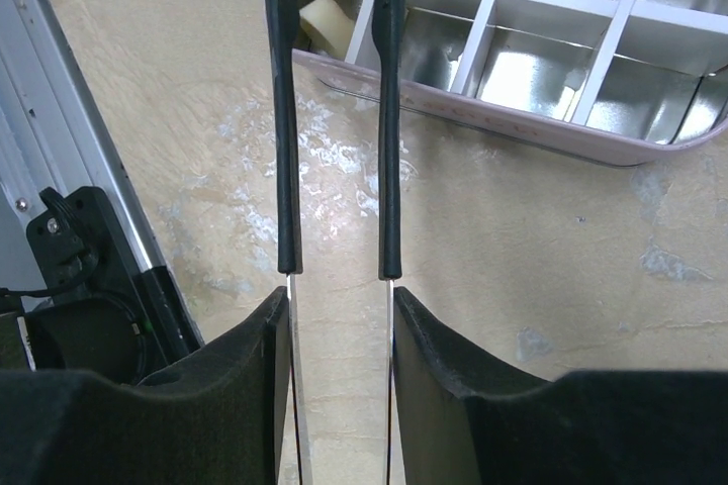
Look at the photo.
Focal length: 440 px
The fingertips would come level with the divided silver box @ (556, 61) after a forward move of 11.2 centimetres.
Taken left-right from the claw, the divided silver box @ (556, 61) is located 9.8 centimetres to the right.
